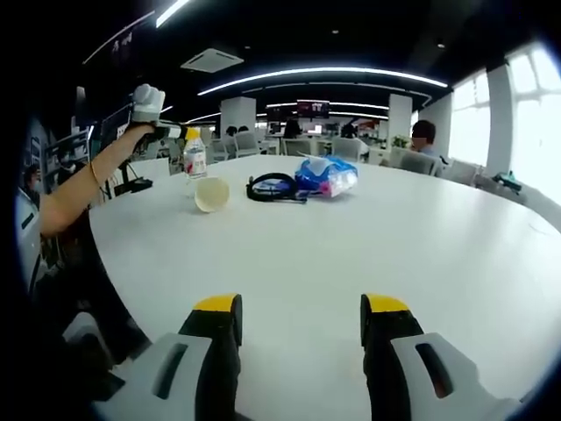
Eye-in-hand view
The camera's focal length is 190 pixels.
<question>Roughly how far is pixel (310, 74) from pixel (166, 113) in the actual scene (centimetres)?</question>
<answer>About 452.6 cm.</answer>
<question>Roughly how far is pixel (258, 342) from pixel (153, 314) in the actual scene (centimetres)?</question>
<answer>About 11.2 cm.</answer>
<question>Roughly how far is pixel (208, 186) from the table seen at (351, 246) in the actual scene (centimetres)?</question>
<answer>About 29.0 cm.</answer>
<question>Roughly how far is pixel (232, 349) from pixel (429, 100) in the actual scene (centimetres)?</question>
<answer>About 655.0 cm.</answer>
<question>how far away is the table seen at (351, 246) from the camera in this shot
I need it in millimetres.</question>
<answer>About 259 mm.</answer>
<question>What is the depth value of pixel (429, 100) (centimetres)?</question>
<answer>About 371.1 cm.</answer>
